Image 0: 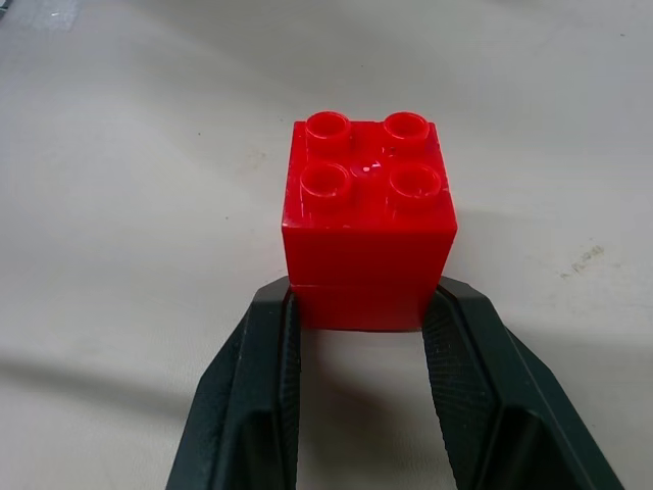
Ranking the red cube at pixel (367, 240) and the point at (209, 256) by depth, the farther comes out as the point at (209, 256).
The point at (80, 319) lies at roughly 9.8 centimetres from the camera.
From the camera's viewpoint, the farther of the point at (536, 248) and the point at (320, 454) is the point at (536, 248).
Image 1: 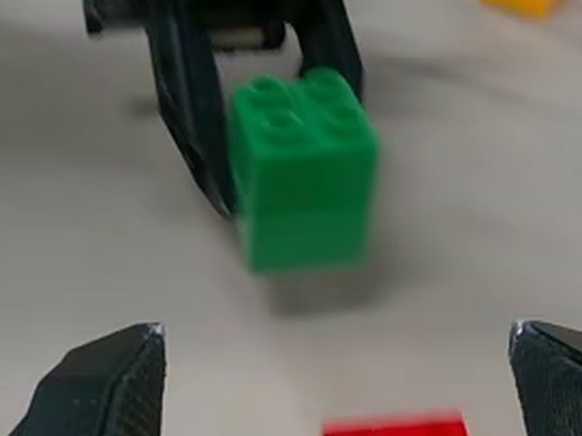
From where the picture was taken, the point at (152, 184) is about 26.4 centimetres away.
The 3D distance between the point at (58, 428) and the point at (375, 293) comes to 17.4 centimetres.
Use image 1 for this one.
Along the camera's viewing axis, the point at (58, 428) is 7.2 centimetres out.
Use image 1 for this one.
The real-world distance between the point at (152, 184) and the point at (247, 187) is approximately 6.4 centimetres.
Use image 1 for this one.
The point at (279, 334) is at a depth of 23.0 centimetres.
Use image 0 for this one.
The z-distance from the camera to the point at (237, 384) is 6.2 centimetres.
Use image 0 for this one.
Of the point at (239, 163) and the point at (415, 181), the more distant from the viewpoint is the point at (239, 163).
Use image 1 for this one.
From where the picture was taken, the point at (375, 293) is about 24.0 centimetres away.
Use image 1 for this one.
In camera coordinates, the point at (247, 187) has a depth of 20.9 centimetres.
